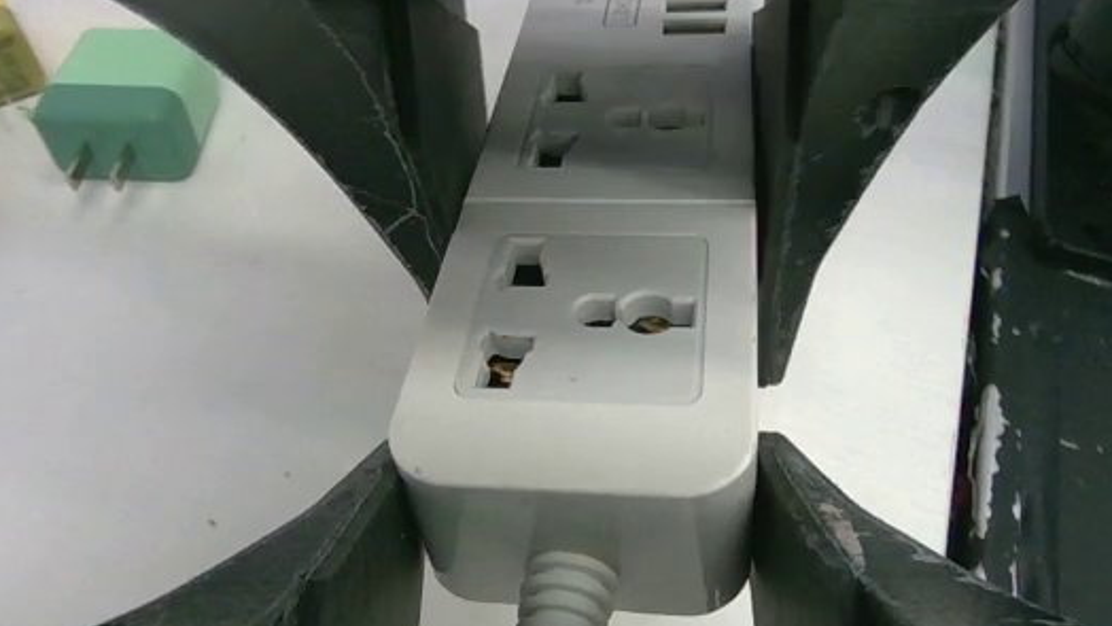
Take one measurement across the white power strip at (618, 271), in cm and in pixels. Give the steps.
Real size ≈ 4.7 cm
Endpoints: (445, 266), (757, 276)
Apparent size = √((757 - 445)² + (276 - 266)²) = 312 px
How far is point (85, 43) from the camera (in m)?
0.29
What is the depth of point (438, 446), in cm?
11.8
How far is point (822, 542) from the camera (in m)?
0.10
